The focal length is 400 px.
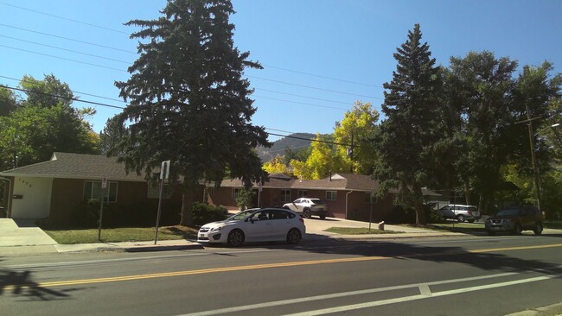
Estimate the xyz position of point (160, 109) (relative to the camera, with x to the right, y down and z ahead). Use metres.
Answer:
(-6.33, -2.57, 21.22)

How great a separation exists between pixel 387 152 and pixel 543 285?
22.3 metres

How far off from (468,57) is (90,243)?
41.8 meters

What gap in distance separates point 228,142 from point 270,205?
2268 cm

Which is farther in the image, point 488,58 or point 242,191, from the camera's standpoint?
point 488,58

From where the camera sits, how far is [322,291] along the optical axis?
7.95 meters

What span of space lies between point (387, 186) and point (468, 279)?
855 inches

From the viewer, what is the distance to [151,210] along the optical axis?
24.8 m

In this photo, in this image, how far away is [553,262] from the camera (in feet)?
43.3

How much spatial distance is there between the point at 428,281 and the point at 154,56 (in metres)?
17.1

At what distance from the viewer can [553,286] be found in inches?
369

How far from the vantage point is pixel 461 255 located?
14.3 m

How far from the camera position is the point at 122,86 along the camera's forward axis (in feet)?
69.4

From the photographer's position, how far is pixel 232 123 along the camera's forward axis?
69.6 ft

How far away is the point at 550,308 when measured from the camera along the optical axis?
7.10m

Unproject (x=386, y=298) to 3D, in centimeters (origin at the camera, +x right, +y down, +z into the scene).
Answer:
(199, 264, 758)

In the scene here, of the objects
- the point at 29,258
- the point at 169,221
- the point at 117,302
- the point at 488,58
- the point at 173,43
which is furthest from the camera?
the point at 488,58

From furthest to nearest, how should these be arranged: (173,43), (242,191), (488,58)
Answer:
(488,58), (242,191), (173,43)

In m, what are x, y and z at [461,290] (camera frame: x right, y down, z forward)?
(3.79, 2.79, 8.48)

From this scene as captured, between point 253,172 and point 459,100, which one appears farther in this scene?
point 459,100

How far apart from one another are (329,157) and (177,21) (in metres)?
39.7

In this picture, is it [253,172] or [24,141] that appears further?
[24,141]

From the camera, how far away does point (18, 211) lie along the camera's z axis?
25.3 metres
